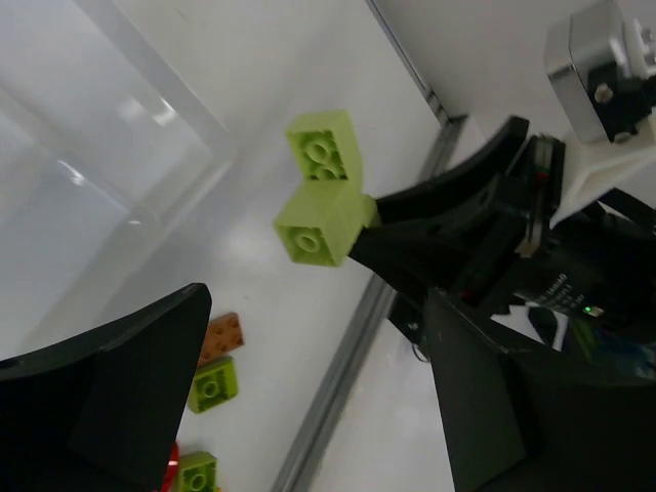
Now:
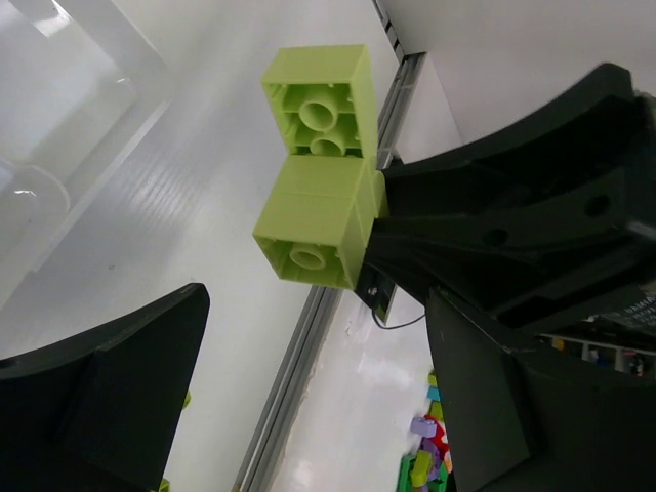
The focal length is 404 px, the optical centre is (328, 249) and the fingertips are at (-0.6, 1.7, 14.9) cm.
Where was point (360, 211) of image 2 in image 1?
[344, 213]
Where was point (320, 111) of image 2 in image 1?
[320, 149]
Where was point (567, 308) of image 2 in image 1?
[493, 285]
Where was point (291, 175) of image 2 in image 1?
[303, 191]
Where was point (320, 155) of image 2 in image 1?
[323, 179]
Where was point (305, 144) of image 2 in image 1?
[313, 172]
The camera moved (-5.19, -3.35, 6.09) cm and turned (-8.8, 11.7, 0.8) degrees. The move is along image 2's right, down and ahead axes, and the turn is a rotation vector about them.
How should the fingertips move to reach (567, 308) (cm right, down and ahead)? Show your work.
Same point in image 1: (493, 285)
Lens distortion: small
With the camera's turn undone = (493, 285) rotated by (8.8, -11.7, -0.8) degrees = (403, 221)
Shift in x = 403 - 567 = -164 px
Pixels from centre = 403 - 328 = 75 px
Depth = (focal length · move right - pixels from centre · move ahead) / shift = (404 · (-5.19) - 75 · 6.09) / (-164) = (-2096.76 - 456.75) / (-164) = -2553.51 / (-164) = 15.6 cm
Right of the camera = (x - centre x) · depth / focal length = (567 - 328) · 15.6 / 404 = 9.2 cm
Down from the camera = (y - centre y) · depth / focal length = (308 - 249) · 15.6 / 404 = 2.3 cm
From the fingertips = (right, down, depth) - fingertips = (9.2, 2.3, 15.6) - (-0.6, 1.7, 14.9) = (9.8, 0.6, 0.7) cm
Between the fingers? no
